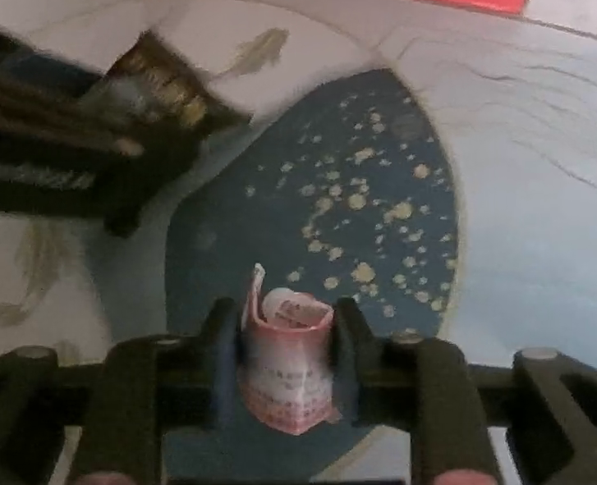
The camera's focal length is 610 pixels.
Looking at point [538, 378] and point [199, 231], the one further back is point [199, 231].
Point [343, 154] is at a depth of 231 millimeters.
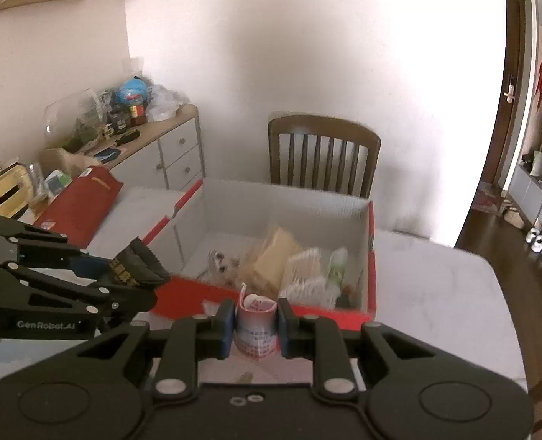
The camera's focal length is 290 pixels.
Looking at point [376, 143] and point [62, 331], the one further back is point [376, 143].
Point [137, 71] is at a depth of 1125 millimeters.
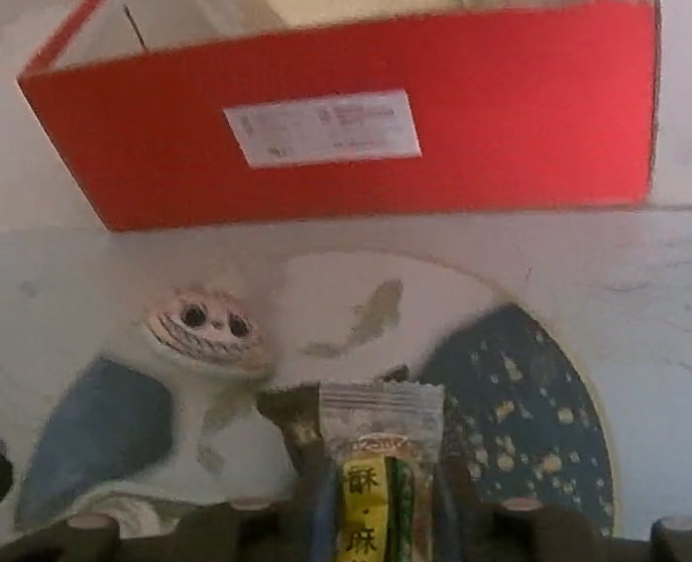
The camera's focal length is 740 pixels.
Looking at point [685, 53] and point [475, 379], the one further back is point [685, 53].
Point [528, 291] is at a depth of 298 millimeters.
